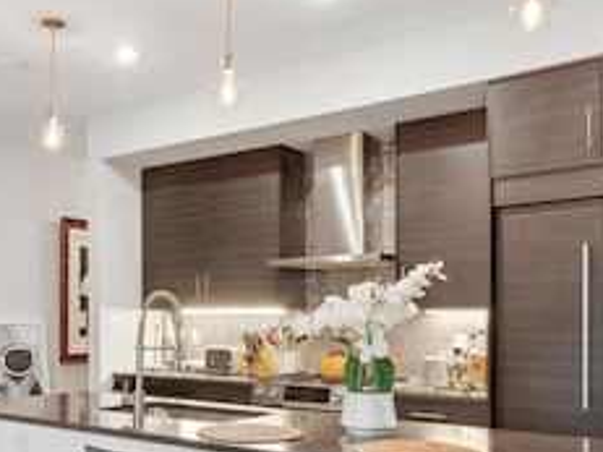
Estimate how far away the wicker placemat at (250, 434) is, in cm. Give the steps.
Edge pixels: (197, 433), (302, 433)
Real span ≈ 35.1 cm
Span in the image = 302 - 197 = 105 px
Focal length ≈ 760 px
Distance = focal length * real span / span in the image = 760 * 35.1 / 105 = 254.1 cm
